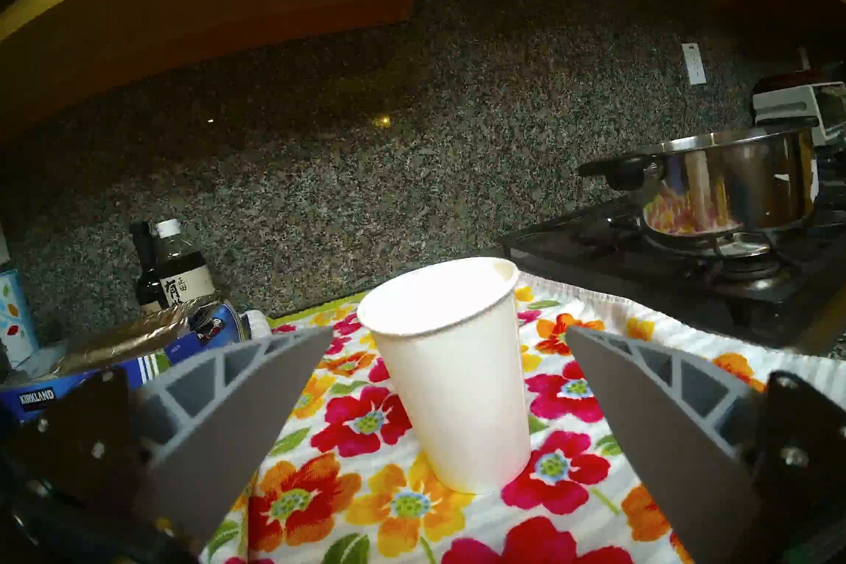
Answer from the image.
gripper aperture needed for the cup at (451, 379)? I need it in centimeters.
6.4 centimeters
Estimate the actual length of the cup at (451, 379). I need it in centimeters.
12.5 centimeters
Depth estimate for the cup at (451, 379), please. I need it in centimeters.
15.1 centimeters
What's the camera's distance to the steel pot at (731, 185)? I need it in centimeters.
27.6 centimeters
